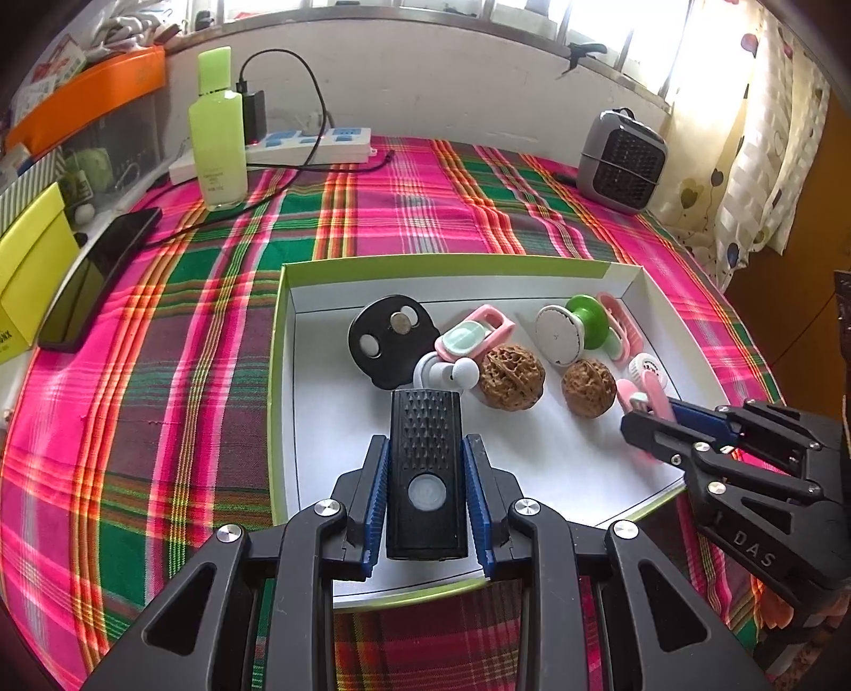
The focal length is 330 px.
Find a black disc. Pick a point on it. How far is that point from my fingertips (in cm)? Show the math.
Where the fingertips would meet: at (424, 446), depth ≈ 13.1 cm
Black disc: at (381, 340), depth ≈ 13.9 cm
Ahead = object depth − fingertip depth = 13.9 − 13.1 = 0.8 cm
Right of the fingertips ≈ -1.9 cm
Down from the fingertips ≈ -4.4 cm
Total distance = √(ahead² + right² + down²) = √(0.8² + (-1.9)² + (-4.4)²) = 4.9 cm
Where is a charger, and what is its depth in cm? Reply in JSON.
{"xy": [255, 115], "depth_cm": 25.2}
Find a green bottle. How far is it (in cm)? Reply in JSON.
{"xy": [218, 138], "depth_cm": 18.2}
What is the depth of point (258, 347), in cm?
15.5
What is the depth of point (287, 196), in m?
0.249
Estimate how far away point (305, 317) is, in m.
0.169
